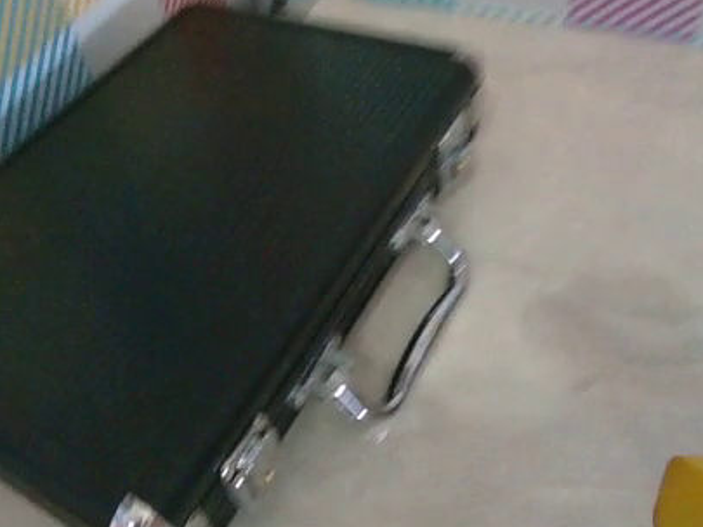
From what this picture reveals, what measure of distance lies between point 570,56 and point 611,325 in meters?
0.222

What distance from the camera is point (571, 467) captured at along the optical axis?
0.950 feet

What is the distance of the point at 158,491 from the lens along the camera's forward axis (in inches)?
8.84

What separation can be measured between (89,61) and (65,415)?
0.273 meters

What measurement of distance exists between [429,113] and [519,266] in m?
0.091

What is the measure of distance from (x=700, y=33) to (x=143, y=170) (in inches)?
15.86

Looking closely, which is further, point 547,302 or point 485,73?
point 485,73

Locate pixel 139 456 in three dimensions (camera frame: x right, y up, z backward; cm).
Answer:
(-7.3, -6.7, -23.2)

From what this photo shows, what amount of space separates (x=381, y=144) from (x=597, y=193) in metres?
0.138

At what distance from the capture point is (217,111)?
0.352 m

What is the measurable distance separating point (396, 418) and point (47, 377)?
14.8cm

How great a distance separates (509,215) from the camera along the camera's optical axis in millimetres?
380

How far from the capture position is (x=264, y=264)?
283mm

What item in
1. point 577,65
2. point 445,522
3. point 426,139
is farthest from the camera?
point 577,65

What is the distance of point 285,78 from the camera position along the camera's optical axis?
0.365 metres

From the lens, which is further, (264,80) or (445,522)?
(264,80)

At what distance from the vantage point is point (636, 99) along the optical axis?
43.6cm

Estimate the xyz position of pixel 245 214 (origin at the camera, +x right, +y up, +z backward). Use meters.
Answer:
(-0.048, 0.022, -0.303)

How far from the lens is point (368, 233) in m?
0.303

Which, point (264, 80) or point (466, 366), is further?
point (264, 80)

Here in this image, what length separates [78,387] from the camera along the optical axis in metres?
0.251

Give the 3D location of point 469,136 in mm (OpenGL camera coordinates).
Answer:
(66, 73, -390)

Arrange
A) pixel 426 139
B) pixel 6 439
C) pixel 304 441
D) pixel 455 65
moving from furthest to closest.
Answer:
pixel 455 65 → pixel 426 139 → pixel 304 441 → pixel 6 439
